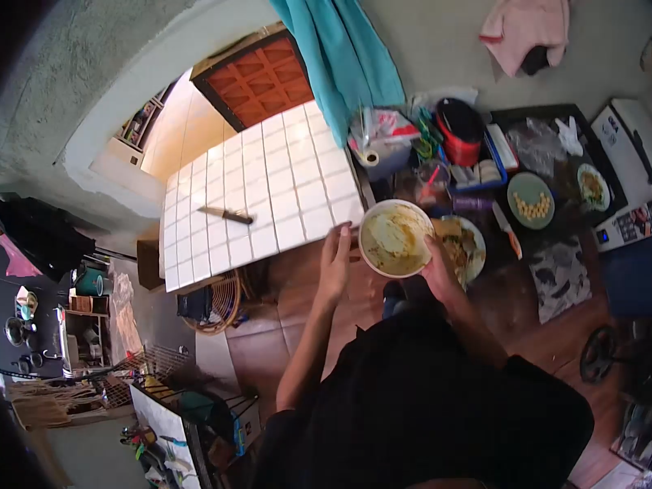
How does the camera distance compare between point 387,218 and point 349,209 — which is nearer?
point 387,218

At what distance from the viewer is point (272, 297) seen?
1.618 m

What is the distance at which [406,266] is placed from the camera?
0.477 metres

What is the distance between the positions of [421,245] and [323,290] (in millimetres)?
219

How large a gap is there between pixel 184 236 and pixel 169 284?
18.4cm

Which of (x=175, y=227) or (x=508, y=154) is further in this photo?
(x=175, y=227)

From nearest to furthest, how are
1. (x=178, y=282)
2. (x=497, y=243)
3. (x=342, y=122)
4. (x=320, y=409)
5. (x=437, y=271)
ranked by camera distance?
1. (x=437, y=271)
2. (x=342, y=122)
3. (x=178, y=282)
4. (x=497, y=243)
5. (x=320, y=409)

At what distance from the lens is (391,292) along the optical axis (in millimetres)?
1465

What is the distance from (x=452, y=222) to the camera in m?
0.710

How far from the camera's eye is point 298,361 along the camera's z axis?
0.411 metres

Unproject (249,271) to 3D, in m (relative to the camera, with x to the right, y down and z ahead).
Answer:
(-0.502, 0.177, 1.588)

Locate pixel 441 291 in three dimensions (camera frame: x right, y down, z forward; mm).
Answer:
(213, 88, 426)

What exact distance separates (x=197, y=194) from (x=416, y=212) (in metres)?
0.772

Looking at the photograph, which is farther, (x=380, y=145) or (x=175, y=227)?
(x=175, y=227)

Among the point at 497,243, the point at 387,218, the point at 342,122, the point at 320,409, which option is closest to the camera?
the point at 387,218

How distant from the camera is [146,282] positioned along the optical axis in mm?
1076

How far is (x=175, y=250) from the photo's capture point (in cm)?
80.1

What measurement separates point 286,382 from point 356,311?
107.5cm

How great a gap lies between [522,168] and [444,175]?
0.386m

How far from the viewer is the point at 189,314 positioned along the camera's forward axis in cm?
131.6

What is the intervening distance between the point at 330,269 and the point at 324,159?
1.313 feet

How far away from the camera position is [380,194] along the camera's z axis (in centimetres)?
83.7

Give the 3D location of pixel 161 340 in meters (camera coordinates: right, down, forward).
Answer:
(-1.631, 0.912, 1.922)
